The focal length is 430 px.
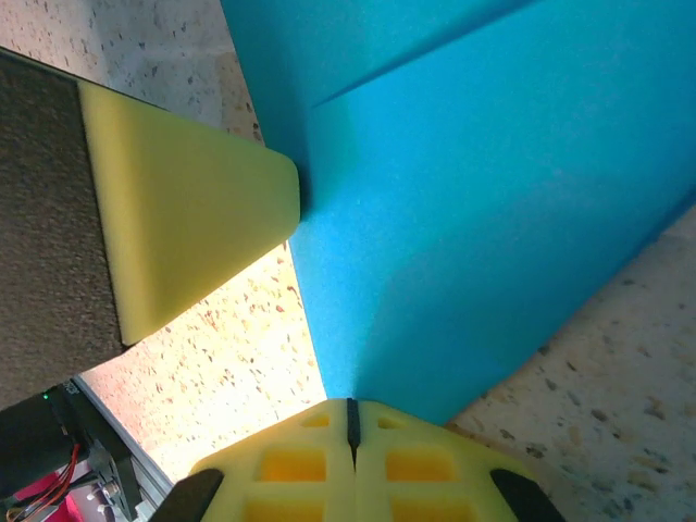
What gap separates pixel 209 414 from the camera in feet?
0.528

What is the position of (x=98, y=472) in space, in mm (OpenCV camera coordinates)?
(-196, 162, 328)

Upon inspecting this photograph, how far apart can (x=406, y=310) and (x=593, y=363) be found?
31 millimetres

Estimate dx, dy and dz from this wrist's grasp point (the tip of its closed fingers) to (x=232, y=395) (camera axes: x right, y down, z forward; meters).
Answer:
(-0.041, 0.009, 0.049)

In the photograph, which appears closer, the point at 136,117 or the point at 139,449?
the point at 136,117

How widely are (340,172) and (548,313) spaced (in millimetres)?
42

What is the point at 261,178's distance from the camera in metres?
0.074

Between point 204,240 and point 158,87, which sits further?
point 158,87

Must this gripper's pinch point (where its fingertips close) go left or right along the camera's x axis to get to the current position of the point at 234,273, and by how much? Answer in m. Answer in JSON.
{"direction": "left", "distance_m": 0.021}

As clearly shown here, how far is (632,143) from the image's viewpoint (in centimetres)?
4.7

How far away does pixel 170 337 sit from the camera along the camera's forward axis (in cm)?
16.3

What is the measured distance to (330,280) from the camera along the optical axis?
0.090m

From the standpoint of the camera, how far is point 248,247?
0.074m

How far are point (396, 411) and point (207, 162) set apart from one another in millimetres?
57

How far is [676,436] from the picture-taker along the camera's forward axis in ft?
0.179

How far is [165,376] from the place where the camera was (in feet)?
0.593

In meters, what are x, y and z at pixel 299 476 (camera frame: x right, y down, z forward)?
(-0.008, 0.036, 0.071)

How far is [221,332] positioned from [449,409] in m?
0.080

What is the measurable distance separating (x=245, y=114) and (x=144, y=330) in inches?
2.10

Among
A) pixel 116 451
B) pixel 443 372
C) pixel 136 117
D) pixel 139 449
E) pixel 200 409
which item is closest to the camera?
pixel 136 117

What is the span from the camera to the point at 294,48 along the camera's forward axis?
77 mm

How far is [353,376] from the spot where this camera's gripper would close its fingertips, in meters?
0.010

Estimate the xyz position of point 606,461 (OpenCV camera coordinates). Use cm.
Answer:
(3.8, 2.9, 6.2)

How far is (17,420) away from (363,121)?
1.173 feet

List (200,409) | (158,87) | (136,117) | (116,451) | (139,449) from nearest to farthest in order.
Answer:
1. (136,117)
2. (158,87)
3. (200,409)
4. (139,449)
5. (116,451)

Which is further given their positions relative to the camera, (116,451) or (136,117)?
(116,451)

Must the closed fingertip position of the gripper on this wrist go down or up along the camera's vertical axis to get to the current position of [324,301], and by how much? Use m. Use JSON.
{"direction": "up", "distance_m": 0.027}
